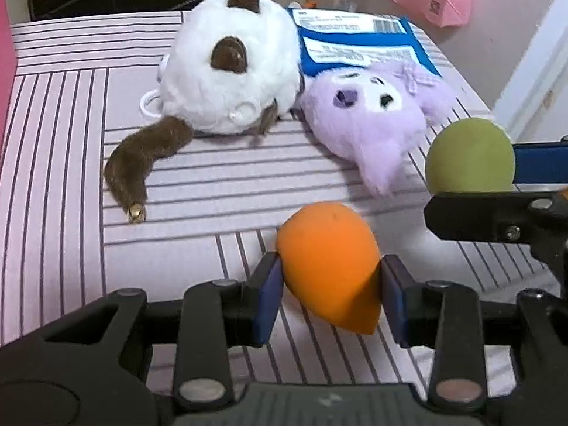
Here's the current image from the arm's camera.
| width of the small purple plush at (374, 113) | 71 millimeters |
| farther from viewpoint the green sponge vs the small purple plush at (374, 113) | the small purple plush |
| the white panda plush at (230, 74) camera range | 203 millimeters |
